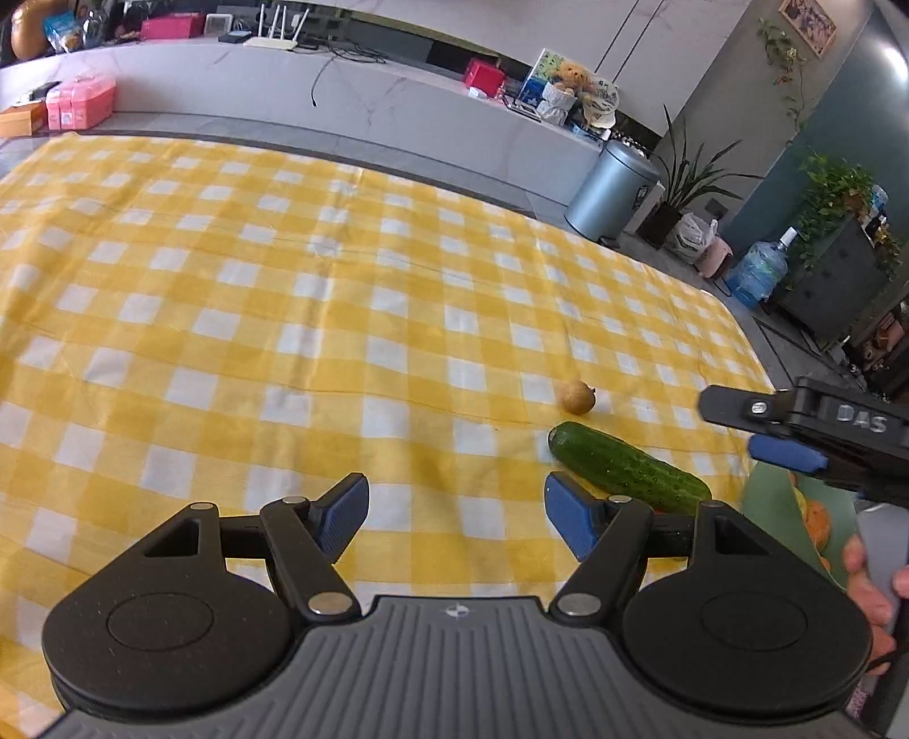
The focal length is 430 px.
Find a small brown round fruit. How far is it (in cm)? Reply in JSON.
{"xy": [578, 397], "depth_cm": 32.4}
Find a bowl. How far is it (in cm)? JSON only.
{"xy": [767, 501], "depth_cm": 29.7}
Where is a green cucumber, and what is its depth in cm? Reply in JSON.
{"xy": [628, 469], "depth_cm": 27.6}
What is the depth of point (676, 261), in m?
1.948
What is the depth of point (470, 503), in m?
0.251
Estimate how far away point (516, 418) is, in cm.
30.9
